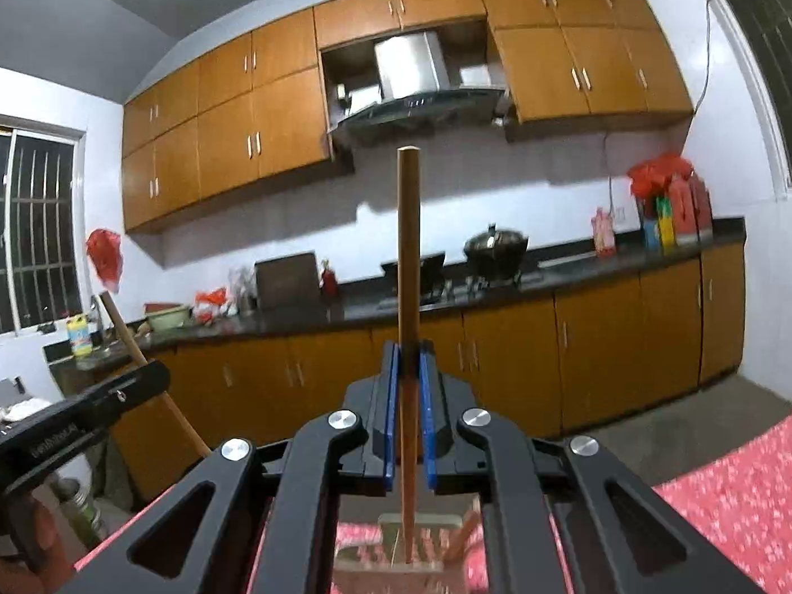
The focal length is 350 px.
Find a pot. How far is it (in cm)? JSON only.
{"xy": [495, 251], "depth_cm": 151.4}
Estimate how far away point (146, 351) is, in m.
1.33
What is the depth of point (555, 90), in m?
1.42
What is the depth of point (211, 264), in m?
2.10
